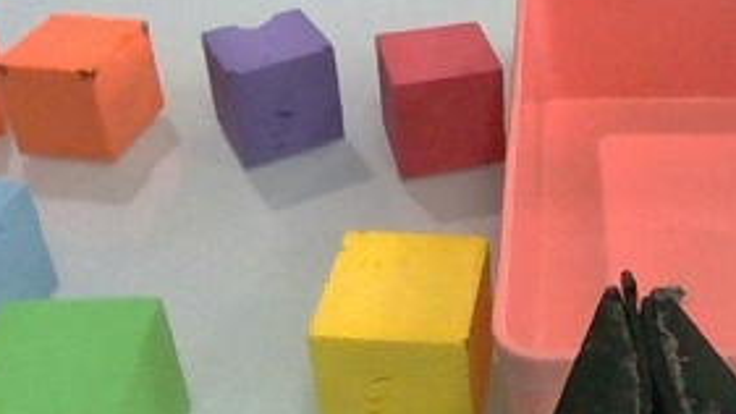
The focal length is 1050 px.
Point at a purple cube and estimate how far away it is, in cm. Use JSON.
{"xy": [276, 87], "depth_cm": 56.9}
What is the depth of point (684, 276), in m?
0.497
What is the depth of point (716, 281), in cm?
49.3
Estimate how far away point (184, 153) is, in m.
0.603
